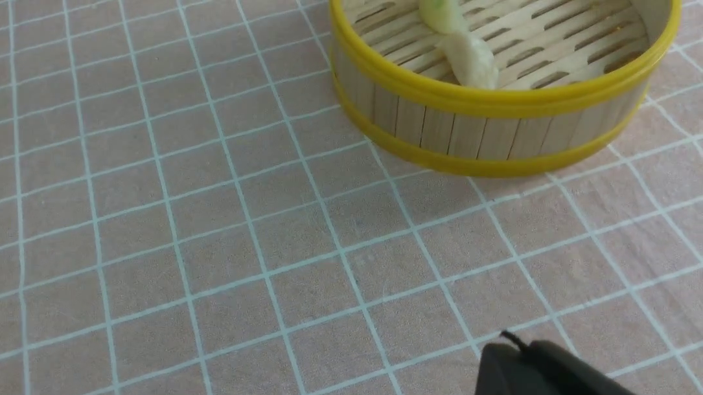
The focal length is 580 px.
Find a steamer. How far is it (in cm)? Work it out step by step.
Pixel: (495, 123)
Endpoints: (335, 88), (647, 88)
Apparent size = 647 - 335 = 312 px
True size ≈ 19.3 cm
Depth = focal length * true size / apparent size = 580 * 19.3 / 312 = 35.9 cm
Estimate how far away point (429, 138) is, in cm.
36.9
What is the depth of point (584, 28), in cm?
40.9
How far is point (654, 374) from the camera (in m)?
0.305
